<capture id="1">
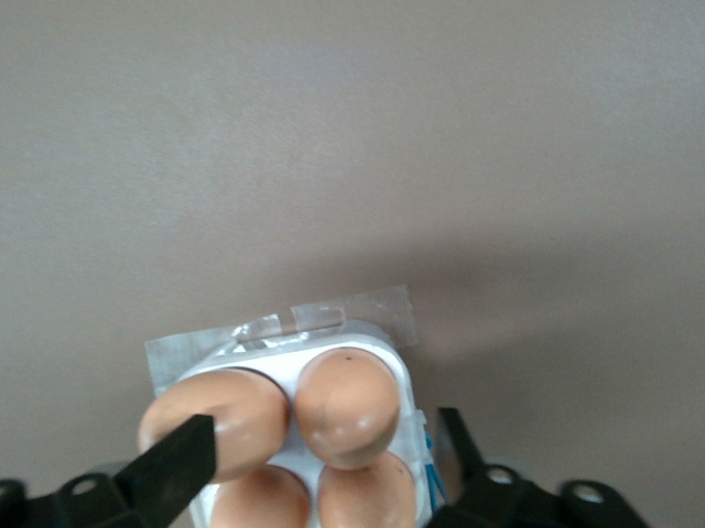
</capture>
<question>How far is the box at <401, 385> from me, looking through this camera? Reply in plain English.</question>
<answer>It's about 0.179 m away.</answer>
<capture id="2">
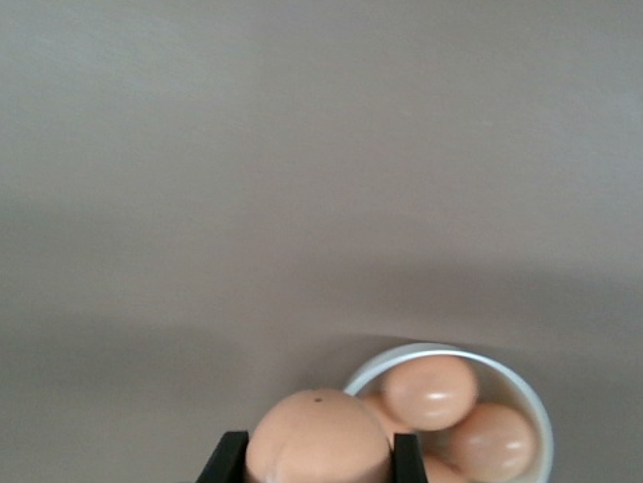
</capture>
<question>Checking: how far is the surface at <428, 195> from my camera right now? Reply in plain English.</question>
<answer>Estimated at 0.282 m.</answer>
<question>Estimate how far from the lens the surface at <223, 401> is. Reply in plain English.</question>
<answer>It's roughly 0.302 m from the lens.</answer>
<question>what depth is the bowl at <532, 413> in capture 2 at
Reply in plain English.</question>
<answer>I'd say 0.260 m.</answer>
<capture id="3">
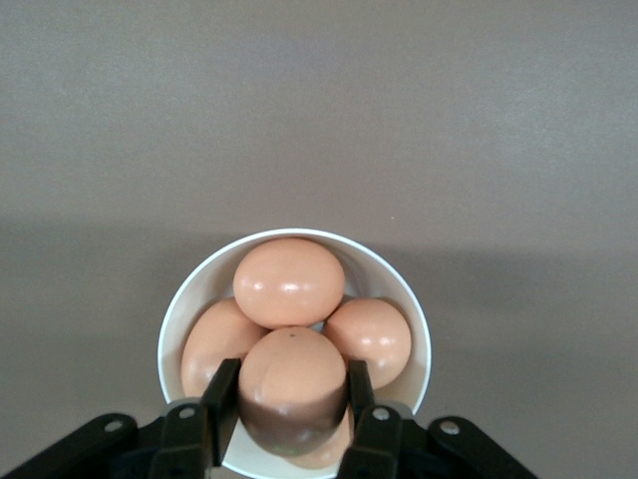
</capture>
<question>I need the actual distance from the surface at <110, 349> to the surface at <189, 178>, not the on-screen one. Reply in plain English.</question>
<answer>I'd say 0.105 m.</answer>
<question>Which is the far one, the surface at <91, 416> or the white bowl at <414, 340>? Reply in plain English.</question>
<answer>The surface at <91, 416> is more distant.</answer>
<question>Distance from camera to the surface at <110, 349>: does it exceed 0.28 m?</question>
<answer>no</answer>
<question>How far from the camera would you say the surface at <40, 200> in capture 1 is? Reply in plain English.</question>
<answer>Around 0.203 m.</answer>
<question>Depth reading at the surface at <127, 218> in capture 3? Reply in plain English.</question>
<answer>Depth: 0.200 m.</answer>
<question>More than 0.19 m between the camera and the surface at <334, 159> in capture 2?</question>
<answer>yes</answer>
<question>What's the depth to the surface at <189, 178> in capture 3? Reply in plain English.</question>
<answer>Estimated at 0.198 m.</answer>
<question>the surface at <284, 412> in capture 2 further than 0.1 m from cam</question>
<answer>yes</answer>
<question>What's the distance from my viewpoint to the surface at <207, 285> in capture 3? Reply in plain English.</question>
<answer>Somewhere near 0.178 m.</answer>
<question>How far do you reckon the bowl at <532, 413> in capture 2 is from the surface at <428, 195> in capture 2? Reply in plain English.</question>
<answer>Estimated: 0.128 m.</answer>
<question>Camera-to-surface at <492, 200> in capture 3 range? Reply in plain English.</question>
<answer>Depth: 0.206 m.</answer>
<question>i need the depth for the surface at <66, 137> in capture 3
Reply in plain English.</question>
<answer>0.192 m or so.</answer>
